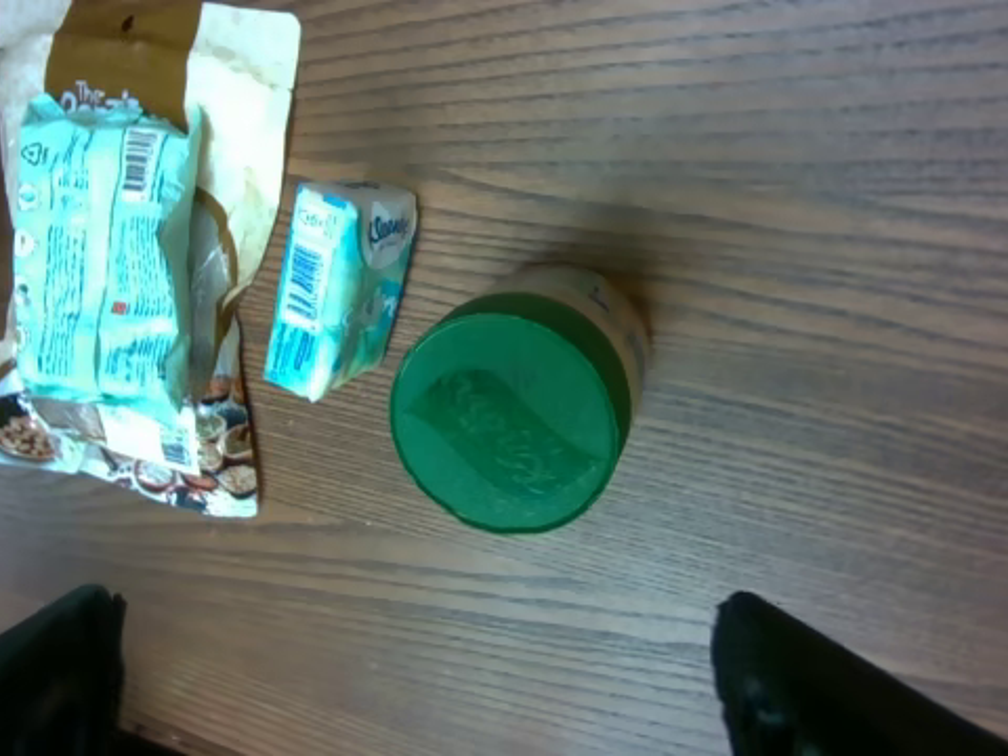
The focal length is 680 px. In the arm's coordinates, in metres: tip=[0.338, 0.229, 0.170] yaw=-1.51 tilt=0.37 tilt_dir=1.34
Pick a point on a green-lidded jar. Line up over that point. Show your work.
Green-lidded jar: pixel (517, 385)
Spot straight below the gripper: (560, 402)
Gap right in the picture ≈ -0.012 m
Gap up in the picture ≈ 0.004 m
Picture right, in the arm's axes = (cos(yaw), sin(yaw)) = (cos(-1.51), sin(-1.51)) = (0.061, -0.998)
Picture up, in the arm's axes = (-sin(yaw), cos(yaw)) = (0.998, 0.061)
Move = gap right × picture right + gap up × picture up = -0.012 × (0.061, -0.998) + 0.004 × (0.998, 0.061) = (0.003, 0.012) m
Goal = tip + move = (0.338, 0.229) + (0.003, 0.012) = (0.341, 0.241) m
Distance to move = √(0.003² + 0.012²) = 0.012 m
Lined up before moving (within 0.02 m)? 0.012 < 0.02, so yes
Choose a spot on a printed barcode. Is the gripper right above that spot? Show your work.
Printed barcode: pixel (139, 137)
Spot straight below the gripper: (560, 402)
Gap right in the picture ≈ -0.179 m
Gap up in the picture ≈ 0.066 m
Picture right, in the arm's axes = (cos(yaw), sin(yaw)) = (cos(-1.51), sin(-1.51)) = (0.061, -0.998)
Picture up, in the arm's axes = (-sin(yaw), cos(yaw)) = (0.998, 0.061)
Move = gap right × picture right + gap up × picture up = -0.179 × (0.061, -0.998) + 0.066 × (0.998, 0.061) = (0.055, 0.183) m
Goal = tip + move = (0.338, 0.229) + (0.055, 0.183) = (0.393, 0.412) m
Distance to move = √(0.055² + 0.183²) = 0.191 m
Lined up (within 0.02 m)? 0.191 ≥ 0.02, so no
